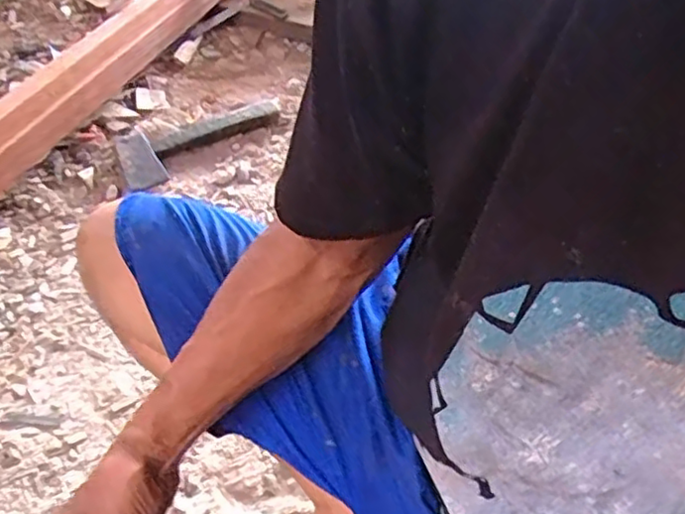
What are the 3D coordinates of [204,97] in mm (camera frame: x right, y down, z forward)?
(-283, -323, 1351)

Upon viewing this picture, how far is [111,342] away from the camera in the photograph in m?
0.889

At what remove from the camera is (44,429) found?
0.779 meters

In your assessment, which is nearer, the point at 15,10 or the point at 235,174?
the point at 235,174

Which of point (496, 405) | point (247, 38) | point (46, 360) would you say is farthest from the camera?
point (247, 38)

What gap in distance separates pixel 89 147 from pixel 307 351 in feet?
2.813

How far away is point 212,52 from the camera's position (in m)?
1.445

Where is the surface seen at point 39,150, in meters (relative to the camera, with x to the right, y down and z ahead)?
(-0.516, -0.181, 1.100)

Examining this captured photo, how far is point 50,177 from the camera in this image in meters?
1.118

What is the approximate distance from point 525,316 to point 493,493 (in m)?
0.142

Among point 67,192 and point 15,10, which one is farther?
point 15,10

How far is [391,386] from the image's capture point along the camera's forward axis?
443 millimetres

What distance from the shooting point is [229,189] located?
1136mm

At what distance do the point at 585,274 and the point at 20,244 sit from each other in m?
0.976

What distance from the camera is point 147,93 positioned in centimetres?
135.7

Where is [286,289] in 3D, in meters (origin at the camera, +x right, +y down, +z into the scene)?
(-0.040, 0.023, 0.469)

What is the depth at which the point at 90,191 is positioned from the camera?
1.125 meters

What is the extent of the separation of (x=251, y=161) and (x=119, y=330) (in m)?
0.651

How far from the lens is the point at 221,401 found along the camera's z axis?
48.8 cm

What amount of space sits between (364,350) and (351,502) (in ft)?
0.375

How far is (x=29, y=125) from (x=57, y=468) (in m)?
0.590

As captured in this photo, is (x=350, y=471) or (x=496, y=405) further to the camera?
(x=350, y=471)

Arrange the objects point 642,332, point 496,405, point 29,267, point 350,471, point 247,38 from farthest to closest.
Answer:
point 247,38 > point 29,267 > point 350,471 > point 496,405 > point 642,332
